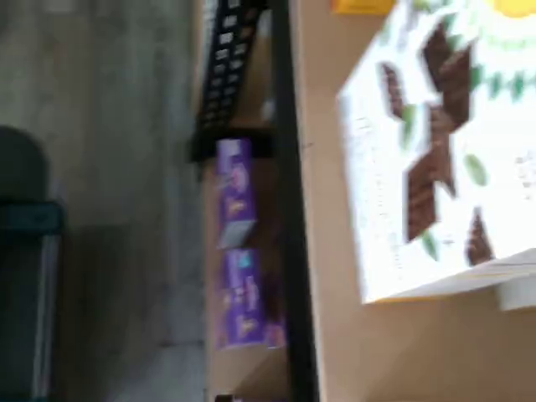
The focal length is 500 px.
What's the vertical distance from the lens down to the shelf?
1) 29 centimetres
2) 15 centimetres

1

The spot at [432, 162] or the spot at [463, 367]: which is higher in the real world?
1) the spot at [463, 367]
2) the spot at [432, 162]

2

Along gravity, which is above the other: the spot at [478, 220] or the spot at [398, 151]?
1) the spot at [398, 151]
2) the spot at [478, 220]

2

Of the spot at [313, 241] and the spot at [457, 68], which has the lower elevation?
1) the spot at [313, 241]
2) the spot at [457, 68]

1

